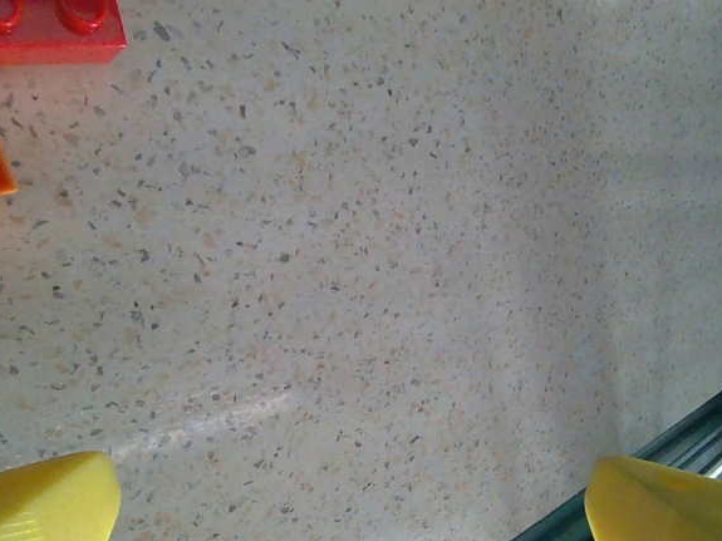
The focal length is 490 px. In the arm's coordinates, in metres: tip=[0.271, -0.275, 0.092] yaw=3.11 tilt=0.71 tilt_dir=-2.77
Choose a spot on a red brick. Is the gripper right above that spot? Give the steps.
Red brick: pixel (43, 25)
Going straight down, the gripper lands at: (195, 366)
Gap right in the picture: about -0.035 m
Gap up in the picture: about 0.088 m
Picture right, in the arm's axes = (cos(yaw), sin(yaw)) = (cos(3.11), sin(3.11)) = (-1.000, 0.032)
Picture up, in the arm's axes = (-sin(yaw), cos(yaw)) = (-0.032, -1.000)
Move = gap right * picture right + gap up * picture up = -0.035 * (-1.000, 0.032) + 0.088 * (-0.032, -1.000) = (0.032, -0.089) m
New position = tip + move = (0.271, -0.275) + (0.032, -0.089) = (0.303, -0.364) m
Distance to move = sqrt(0.032^2 + (-0.089)^2) = 0.095 m
Lined up (within 0.02 m)? 0.095 >= 0.02, so no
